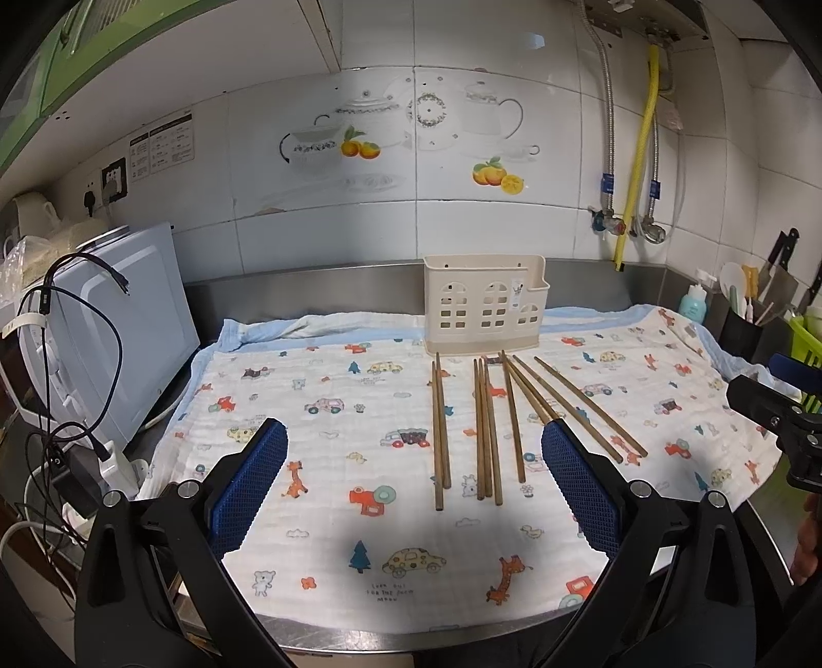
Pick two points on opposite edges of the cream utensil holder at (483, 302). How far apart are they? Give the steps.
True span ≈ 15.4 cm
Opposite edges: (486, 254), (488, 352)
Apparent span = √((488 − 486)² + (352 − 254)²) = 98 px
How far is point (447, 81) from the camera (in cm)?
41.4
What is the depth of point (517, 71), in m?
0.41
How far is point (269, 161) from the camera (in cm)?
44.5
